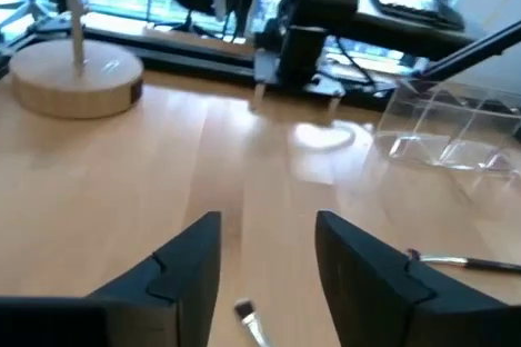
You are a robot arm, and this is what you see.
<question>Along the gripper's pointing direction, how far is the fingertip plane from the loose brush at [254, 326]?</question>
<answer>~0.086 meters</answer>
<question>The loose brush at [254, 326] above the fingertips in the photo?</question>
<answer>No</answer>
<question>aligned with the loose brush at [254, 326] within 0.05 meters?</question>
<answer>No</answer>
